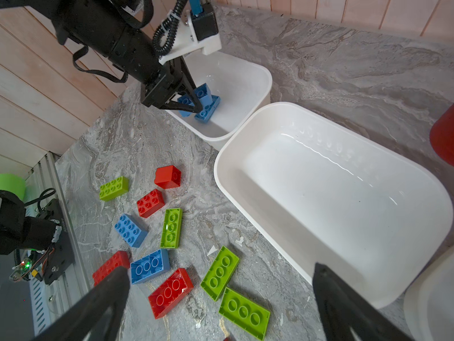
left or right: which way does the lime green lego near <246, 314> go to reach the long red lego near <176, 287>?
left
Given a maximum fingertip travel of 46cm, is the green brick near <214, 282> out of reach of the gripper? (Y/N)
N
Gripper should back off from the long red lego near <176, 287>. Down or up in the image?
up
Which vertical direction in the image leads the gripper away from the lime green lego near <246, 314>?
up
